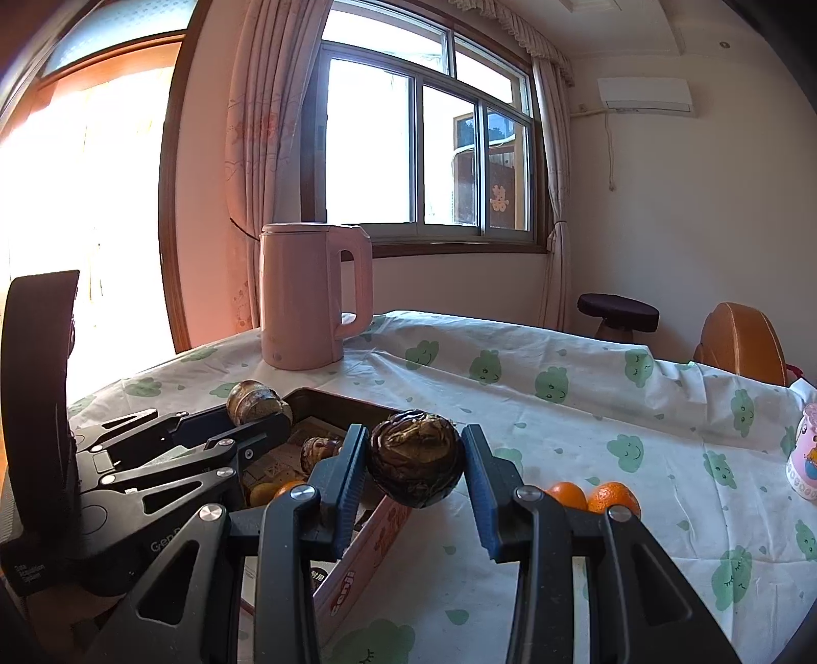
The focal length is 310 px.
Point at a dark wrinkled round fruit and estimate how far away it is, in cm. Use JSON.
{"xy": [415, 456], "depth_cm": 10.3}
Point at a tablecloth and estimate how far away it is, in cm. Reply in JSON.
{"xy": [587, 409], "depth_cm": 33.1}
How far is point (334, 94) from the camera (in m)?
1.005
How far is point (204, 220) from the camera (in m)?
0.818
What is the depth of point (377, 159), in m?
1.265
